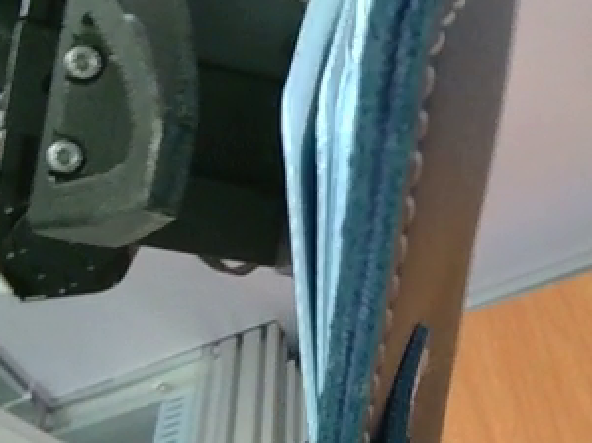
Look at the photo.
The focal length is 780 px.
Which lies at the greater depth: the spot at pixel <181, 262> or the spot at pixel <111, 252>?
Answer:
spot at pixel <181, 262>
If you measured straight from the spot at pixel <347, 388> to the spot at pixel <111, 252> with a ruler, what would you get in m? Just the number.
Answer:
0.242
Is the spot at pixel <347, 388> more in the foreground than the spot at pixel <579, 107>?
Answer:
Yes
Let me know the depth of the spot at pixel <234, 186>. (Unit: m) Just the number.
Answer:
0.195
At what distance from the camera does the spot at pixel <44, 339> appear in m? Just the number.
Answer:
0.853
